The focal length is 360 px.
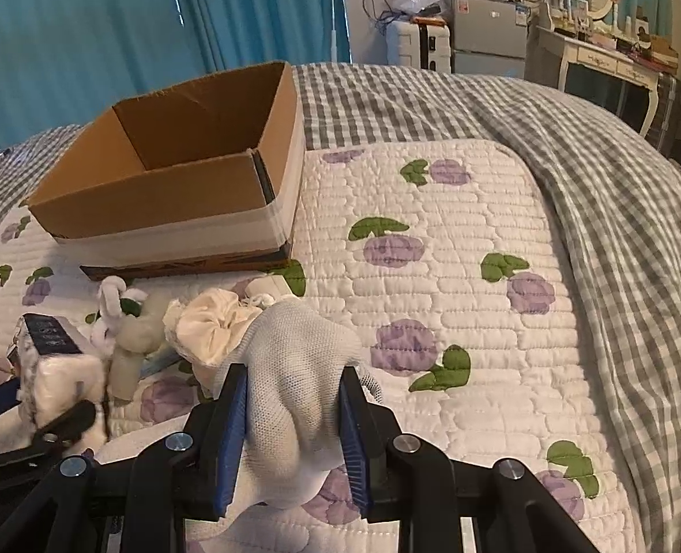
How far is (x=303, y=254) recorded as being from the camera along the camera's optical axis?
0.960 feet

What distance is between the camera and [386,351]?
0.232 metres

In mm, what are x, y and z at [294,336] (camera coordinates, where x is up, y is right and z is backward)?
(-22, -16, -127)

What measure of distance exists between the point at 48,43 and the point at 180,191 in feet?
4.203

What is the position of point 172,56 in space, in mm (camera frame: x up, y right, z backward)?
(1216, -868, -1505)

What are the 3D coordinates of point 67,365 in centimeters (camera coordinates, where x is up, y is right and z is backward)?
(-5.1, -15.3, -15.4)

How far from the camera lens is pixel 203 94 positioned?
32.9cm

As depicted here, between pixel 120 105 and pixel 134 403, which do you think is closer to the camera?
pixel 134 403

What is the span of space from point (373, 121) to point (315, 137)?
0.078 metres

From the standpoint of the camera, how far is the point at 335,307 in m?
0.256

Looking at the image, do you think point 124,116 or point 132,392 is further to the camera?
point 124,116

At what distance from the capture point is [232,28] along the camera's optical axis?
5.675 feet

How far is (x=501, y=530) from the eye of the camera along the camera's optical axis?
0.051m

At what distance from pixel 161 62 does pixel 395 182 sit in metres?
1.768

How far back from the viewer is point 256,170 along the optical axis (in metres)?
0.207

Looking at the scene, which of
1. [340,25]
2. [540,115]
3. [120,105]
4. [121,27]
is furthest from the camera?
[340,25]

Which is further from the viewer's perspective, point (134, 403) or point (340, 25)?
point (340, 25)

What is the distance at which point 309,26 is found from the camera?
174.4 cm

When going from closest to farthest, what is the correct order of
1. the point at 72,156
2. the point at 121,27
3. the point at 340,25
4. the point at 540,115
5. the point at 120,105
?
the point at 72,156
the point at 120,105
the point at 540,115
the point at 121,27
the point at 340,25

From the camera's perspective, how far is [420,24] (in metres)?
1.333

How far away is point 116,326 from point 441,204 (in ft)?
0.949

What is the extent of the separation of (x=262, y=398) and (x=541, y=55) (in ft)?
7.391

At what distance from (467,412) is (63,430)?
0.760 ft
